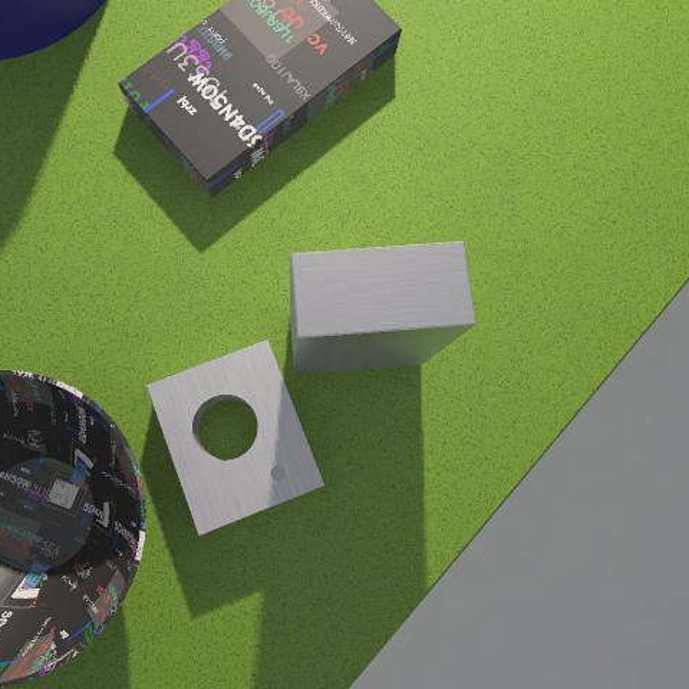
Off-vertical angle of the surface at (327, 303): 90 degrees
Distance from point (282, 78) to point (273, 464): 27.0 cm
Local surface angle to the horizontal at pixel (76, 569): 47 degrees
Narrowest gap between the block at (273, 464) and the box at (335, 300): 1.0 cm
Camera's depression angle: 78 degrees
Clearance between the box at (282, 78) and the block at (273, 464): 11.9 cm
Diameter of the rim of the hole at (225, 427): 4.2 cm
